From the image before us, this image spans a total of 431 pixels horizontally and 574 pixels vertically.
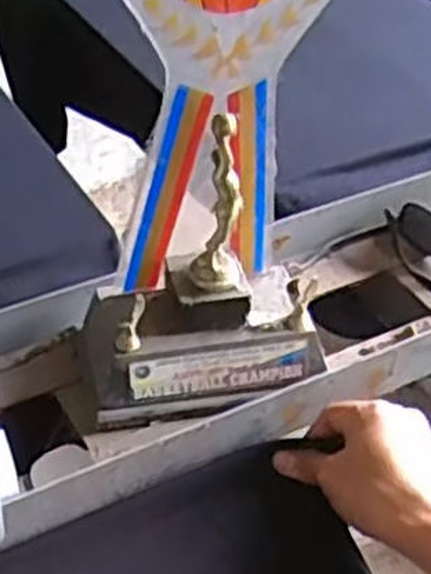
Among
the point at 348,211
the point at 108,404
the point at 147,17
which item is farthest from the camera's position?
the point at 348,211

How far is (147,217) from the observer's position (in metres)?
0.603

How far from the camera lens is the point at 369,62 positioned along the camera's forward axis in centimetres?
103.7

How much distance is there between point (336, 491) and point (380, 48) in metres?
0.659

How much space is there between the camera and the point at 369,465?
1.738ft

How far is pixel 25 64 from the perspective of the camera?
4.230 ft

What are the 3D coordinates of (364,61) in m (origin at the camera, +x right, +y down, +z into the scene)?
(0.165, -0.252, 1.040)

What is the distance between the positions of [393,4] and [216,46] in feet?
2.116

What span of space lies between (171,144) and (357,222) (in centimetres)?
26.2

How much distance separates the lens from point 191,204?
2.293 feet

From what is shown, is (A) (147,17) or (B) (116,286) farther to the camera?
(B) (116,286)

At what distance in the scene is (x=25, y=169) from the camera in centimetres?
82.5

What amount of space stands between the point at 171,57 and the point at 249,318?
190mm

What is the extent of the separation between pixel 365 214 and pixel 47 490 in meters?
0.383

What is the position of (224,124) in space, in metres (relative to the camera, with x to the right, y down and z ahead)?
(0.005, -0.094, 0.531)

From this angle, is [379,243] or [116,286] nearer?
[116,286]

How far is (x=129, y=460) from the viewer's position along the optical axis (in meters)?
0.545

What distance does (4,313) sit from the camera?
0.649 metres

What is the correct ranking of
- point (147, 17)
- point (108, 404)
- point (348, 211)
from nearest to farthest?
1. point (147, 17)
2. point (108, 404)
3. point (348, 211)

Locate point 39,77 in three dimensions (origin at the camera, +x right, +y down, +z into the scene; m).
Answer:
(-0.253, -0.298, 1.292)

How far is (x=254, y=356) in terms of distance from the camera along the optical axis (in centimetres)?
62.4

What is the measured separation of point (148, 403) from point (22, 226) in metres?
0.245

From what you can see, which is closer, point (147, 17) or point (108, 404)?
point (147, 17)
